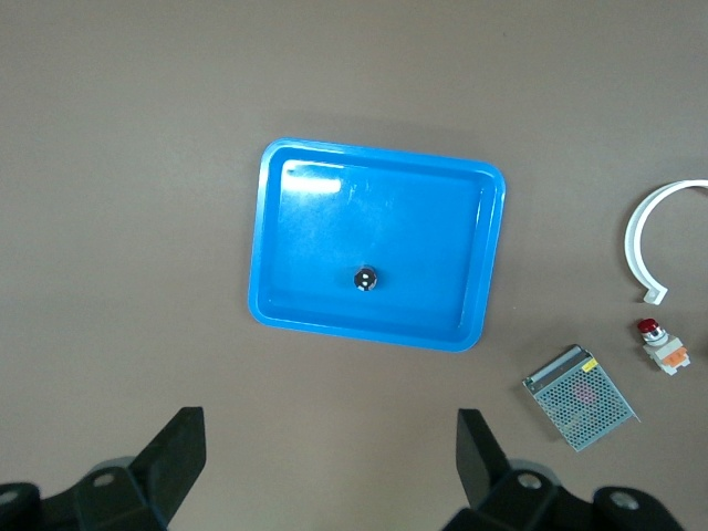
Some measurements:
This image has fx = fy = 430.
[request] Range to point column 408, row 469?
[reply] It's 66.8 cm away.
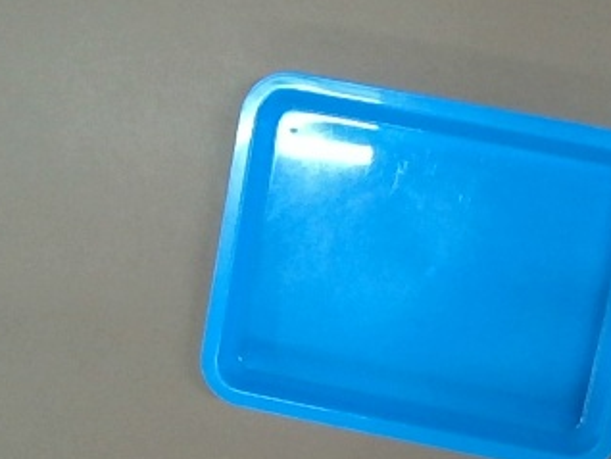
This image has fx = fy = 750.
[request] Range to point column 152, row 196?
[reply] It's 62.6 cm away.
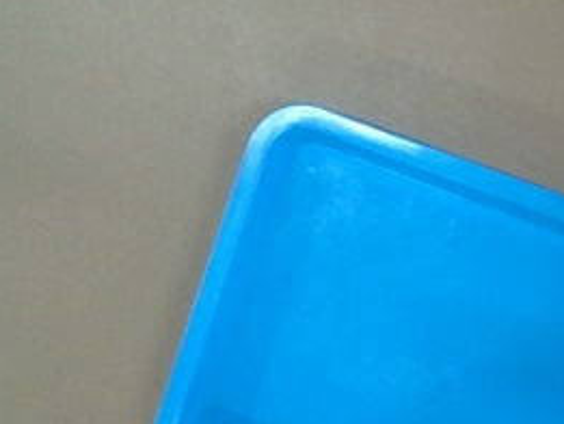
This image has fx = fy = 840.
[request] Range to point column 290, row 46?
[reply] It's 54.2 cm away.
